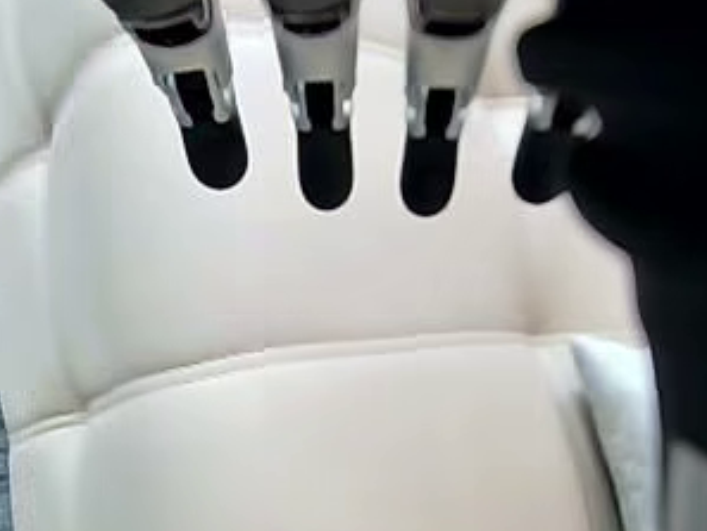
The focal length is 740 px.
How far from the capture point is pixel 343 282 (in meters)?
0.424

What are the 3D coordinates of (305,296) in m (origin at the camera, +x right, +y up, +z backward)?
(-0.025, -0.017, -0.413)

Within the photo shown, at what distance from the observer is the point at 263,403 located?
395 mm

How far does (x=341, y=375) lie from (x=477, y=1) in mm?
323

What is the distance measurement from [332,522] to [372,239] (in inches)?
6.37

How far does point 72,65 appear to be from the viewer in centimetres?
45.9

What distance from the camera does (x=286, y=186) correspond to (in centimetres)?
42.2

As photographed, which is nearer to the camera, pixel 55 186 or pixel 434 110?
pixel 434 110

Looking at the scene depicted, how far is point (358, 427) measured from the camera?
1.336 ft

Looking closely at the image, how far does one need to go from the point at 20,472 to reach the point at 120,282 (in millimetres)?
232

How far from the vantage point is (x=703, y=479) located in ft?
0.215

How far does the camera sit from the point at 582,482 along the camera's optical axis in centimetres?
50.0

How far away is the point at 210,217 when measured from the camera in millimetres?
412

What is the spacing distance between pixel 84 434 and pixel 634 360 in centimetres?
37.0

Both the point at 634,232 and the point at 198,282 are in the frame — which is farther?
the point at 198,282

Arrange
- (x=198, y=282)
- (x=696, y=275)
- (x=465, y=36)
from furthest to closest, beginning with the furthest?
(x=198, y=282) > (x=465, y=36) > (x=696, y=275)

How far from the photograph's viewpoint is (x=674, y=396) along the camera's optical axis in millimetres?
65

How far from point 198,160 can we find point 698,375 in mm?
133

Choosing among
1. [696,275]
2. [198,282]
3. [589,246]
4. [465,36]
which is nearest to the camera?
[696,275]

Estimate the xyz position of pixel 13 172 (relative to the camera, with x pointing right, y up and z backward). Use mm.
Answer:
(-234, 63, -554)

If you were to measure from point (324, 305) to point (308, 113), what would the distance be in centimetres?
25.9

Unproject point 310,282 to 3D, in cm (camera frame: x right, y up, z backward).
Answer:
(-2.3, -1.0, -41.6)

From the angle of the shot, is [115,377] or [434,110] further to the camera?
[115,377]
